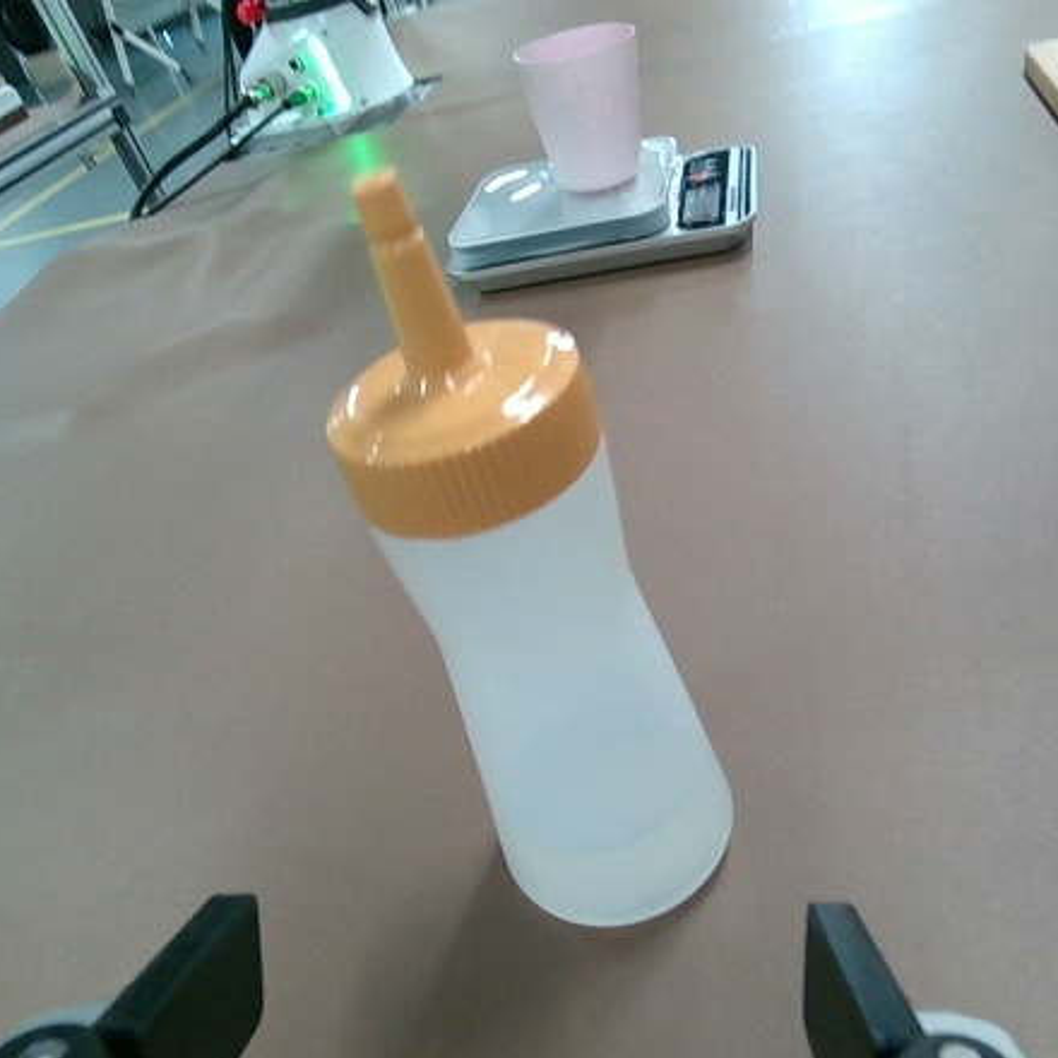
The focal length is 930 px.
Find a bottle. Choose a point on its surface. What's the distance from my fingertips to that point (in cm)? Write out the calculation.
Where the fingertips would meet: at (541, 919), depth: about 16.4 cm
Bottle: at (470, 450), depth: about 16.4 cm
Ahead = object depth - fingertip depth = 16.4 - 16.4 = 0.0 cm
Right of the fingertips: about -1.2 cm
Down from the fingertips: about -8.3 cm
Distance = sqrt(ahead^2 + right^2 + down^2) = sqrt(0.0^2 + (-1.2)^2 + (-8.3)^2) = 8.4 cm
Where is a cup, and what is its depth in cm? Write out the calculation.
Pixel: (578, 73)
Edge pixels: (536, 124), (638, 93)
Size in pixels = sqrt((638 - 536)^2 + (124 - 93)^2) = 107 px
True size: about 6.5 cm
Distance from the camera = focal length * true size / size in pixels = 930 * 6.5 / 107 = 56.5 cm
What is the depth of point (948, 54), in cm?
77.5
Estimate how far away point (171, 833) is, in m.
0.326
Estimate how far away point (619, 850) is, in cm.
23.9
